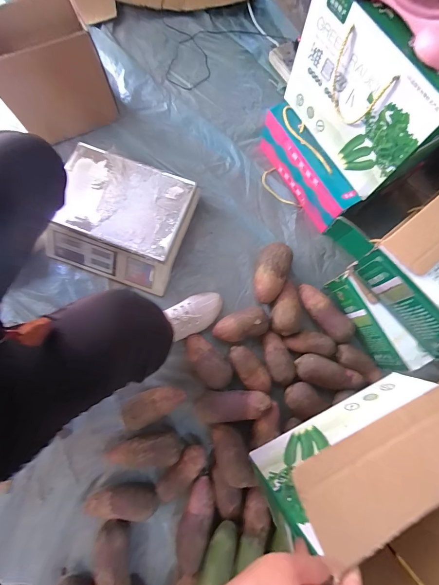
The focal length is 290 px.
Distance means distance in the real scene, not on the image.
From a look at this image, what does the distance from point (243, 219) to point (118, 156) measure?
0.374 meters

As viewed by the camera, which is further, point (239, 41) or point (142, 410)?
point (239, 41)

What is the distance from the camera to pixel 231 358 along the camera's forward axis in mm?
718

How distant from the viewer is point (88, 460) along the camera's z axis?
2.297 feet

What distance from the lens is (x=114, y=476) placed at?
0.705 metres

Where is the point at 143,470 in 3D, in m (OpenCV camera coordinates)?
(-0.189, 0.442, 0.712)

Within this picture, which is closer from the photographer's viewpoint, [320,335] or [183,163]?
[320,335]

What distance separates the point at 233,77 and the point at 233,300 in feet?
2.539

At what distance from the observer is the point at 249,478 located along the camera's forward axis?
0.587m

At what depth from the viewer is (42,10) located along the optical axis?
2.171ft

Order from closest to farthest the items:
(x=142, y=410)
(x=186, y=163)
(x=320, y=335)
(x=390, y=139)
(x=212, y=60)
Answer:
1. (x=390, y=139)
2. (x=142, y=410)
3. (x=320, y=335)
4. (x=186, y=163)
5. (x=212, y=60)

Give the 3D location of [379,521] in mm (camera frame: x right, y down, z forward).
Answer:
(161, 229, 288)

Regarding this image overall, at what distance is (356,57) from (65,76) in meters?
0.656

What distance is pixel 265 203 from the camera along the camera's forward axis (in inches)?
33.52

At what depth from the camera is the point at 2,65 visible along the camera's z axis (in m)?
0.653

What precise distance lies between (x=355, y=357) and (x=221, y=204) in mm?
552

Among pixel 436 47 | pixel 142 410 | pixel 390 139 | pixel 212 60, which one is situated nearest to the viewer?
pixel 436 47

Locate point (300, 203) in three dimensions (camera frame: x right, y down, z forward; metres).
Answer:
(0.236, -0.260, 0.842)

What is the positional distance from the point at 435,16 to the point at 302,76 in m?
0.292

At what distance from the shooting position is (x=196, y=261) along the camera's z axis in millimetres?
823

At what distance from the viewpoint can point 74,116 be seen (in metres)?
0.752

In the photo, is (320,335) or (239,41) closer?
(320,335)

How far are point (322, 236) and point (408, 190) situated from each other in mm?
287
